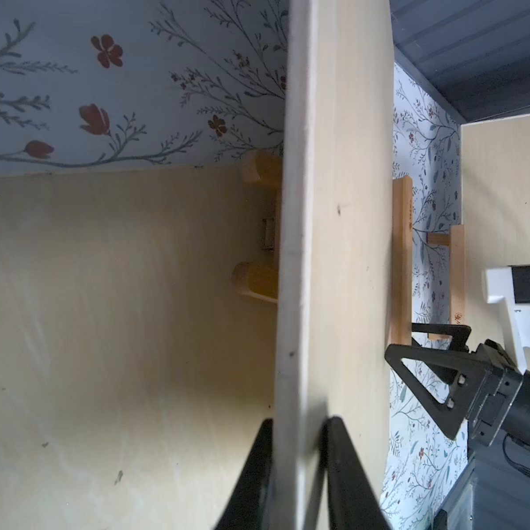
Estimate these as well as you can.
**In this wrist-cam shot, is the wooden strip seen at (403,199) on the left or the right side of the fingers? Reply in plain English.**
Right, no doubt.

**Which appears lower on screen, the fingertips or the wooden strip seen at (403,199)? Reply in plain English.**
The fingertips are lower in the image.

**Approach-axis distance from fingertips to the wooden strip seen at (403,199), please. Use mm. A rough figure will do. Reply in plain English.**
Around 262 millimeters forward.

